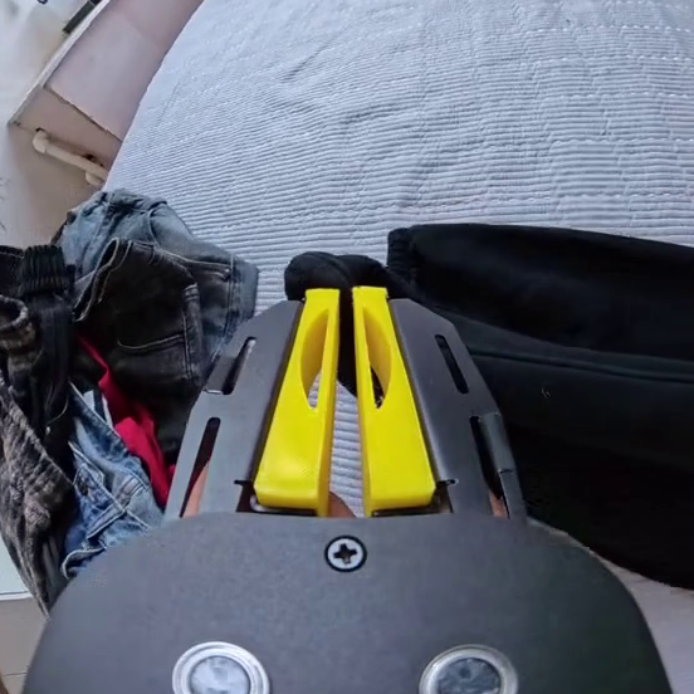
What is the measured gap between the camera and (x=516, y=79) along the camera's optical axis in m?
0.301

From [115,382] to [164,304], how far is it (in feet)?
0.327

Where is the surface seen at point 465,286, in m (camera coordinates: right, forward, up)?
(0.100, 0.284, 0.049)

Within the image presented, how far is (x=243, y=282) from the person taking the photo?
1.249 ft

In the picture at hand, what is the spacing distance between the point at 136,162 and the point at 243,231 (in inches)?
16.10

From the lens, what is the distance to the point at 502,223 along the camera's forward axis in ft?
0.964

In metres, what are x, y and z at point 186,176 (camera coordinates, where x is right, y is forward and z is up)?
(-0.270, 0.503, 0.272)

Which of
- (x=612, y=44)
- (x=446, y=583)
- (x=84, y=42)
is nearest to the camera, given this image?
(x=446, y=583)

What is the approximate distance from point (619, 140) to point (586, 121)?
0.041 meters

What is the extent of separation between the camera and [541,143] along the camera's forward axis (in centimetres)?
28.4

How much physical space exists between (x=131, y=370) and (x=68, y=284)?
118 millimetres

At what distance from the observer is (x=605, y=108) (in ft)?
0.834

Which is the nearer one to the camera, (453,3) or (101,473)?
(101,473)

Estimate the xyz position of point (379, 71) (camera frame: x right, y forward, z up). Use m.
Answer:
(0.044, 0.383, 0.373)

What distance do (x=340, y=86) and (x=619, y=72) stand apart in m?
0.374

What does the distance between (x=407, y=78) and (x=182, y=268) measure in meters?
0.366

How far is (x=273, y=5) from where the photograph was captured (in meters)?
0.543

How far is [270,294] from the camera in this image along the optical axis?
385mm

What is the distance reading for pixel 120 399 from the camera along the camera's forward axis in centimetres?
33.1

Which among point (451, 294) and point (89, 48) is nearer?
point (451, 294)

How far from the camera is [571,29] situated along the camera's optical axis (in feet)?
0.891

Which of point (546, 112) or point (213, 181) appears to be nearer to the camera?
point (546, 112)

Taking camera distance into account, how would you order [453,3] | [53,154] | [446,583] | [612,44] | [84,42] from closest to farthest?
[446,583]
[612,44]
[453,3]
[84,42]
[53,154]
